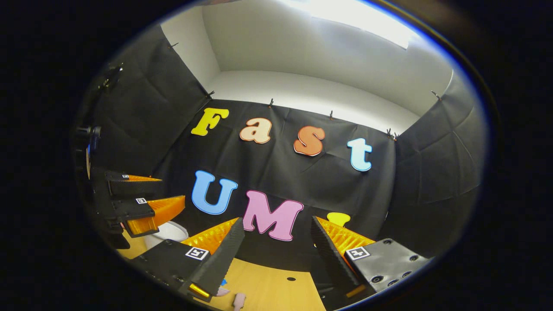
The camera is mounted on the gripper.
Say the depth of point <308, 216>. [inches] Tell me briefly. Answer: Measured from the camera, point <308, 216> is 35.1 inches away.
